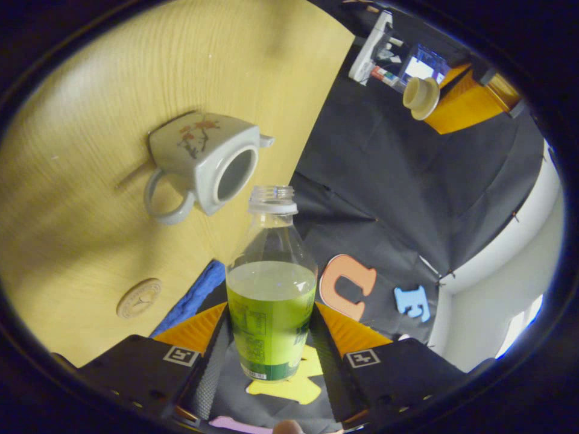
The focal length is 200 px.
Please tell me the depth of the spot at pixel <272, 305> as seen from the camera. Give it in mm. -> About 93 millimeters.
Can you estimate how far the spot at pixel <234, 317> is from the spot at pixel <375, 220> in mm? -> About 962 millimeters.
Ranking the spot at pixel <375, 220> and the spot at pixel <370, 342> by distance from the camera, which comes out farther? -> The spot at pixel <375, 220>.
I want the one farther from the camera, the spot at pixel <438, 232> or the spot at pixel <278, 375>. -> The spot at pixel <438, 232>.
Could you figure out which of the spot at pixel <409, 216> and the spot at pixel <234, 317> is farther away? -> The spot at pixel <409, 216>.
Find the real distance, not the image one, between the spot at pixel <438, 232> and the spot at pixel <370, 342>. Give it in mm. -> About 1266 millimeters.
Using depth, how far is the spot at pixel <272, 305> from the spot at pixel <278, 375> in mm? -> About 87 millimeters.
